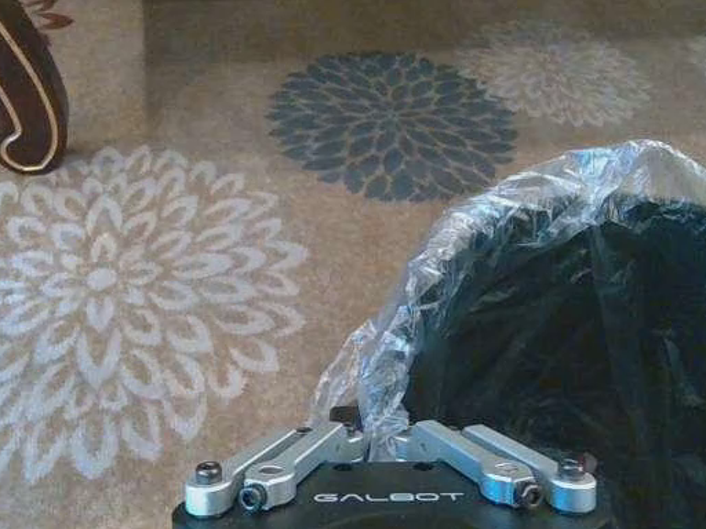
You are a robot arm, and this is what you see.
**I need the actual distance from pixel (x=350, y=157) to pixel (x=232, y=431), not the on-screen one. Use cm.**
They're about 42.4 centimeters apart.

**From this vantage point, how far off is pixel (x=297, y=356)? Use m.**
About 0.561 meters.

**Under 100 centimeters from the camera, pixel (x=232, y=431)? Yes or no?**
yes

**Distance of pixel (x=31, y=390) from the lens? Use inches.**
I'd estimate 20.0 inches.

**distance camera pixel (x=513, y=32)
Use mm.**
I'd estimate 1052 millimeters.

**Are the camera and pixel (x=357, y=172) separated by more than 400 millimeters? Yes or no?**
yes

